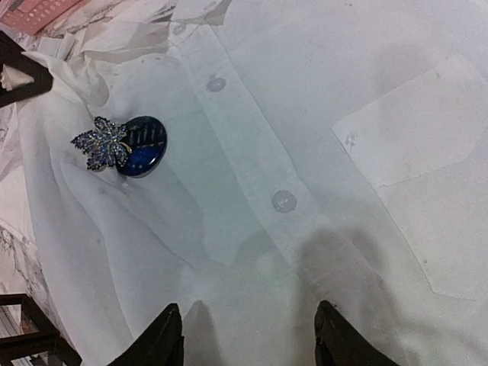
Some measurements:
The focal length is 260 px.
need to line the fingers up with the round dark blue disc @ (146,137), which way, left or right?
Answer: Left.
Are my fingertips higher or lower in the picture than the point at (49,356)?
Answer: Higher.
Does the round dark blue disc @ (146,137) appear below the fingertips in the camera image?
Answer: No.
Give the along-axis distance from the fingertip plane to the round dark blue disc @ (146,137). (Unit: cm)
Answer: Roughly 9.8 cm.
